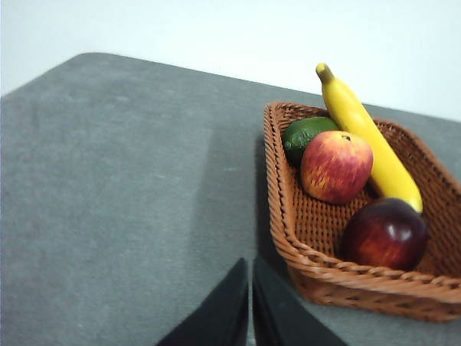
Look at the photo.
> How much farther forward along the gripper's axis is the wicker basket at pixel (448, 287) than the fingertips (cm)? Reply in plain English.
It's 8.0 cm.
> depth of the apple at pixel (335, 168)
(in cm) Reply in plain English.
Looks like 32.8 cm.
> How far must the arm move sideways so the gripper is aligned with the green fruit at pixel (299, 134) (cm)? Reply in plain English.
My estimate is 5.3 cm right.
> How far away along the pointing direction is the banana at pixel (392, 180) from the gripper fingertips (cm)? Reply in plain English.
I'd say 23.5 cm.
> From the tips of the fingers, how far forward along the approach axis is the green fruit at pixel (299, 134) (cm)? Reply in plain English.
About 27.8 cm.
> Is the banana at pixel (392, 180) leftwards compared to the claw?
no
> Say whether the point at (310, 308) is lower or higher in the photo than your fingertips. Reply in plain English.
The point at (310, 308) is lower in the photo.
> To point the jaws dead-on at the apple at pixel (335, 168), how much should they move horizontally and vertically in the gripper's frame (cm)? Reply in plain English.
Shift 7.9 cm right and 2.9 cm down.
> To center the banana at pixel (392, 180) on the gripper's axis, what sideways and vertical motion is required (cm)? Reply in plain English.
It's 14.6 cm right and 5.2 cm down.
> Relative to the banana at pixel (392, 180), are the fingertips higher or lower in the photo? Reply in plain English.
The fingertips are lower in the photo.
